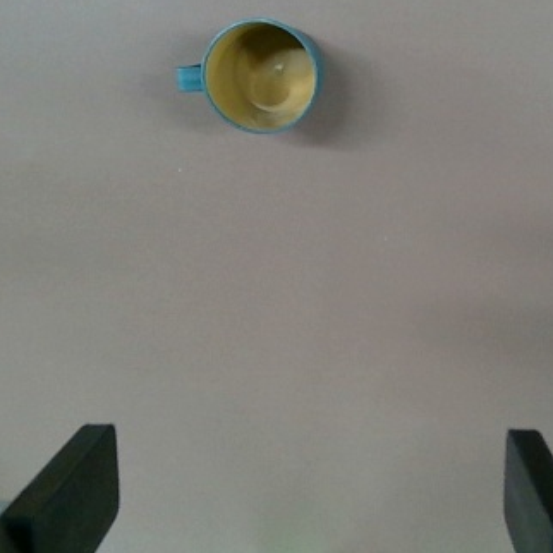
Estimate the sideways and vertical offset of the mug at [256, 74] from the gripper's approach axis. Left 7.3 cm / up 12.0 cm
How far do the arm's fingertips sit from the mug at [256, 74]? Approximately 43.6 cm
